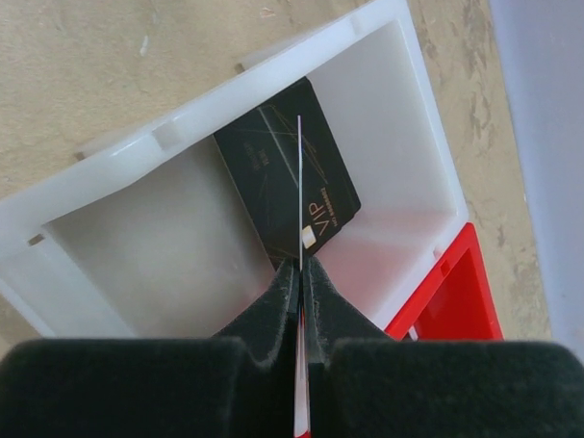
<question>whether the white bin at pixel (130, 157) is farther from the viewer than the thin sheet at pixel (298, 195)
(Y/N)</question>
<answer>N</answer>
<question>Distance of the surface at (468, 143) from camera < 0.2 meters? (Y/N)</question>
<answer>N</answer>
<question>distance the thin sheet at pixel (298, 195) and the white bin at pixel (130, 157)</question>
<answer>approx. 123 millimeters</answer>
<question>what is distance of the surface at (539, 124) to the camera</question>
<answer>approx. 430 millimeters</answer>
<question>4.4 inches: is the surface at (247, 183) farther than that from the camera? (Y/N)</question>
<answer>Y</answer>
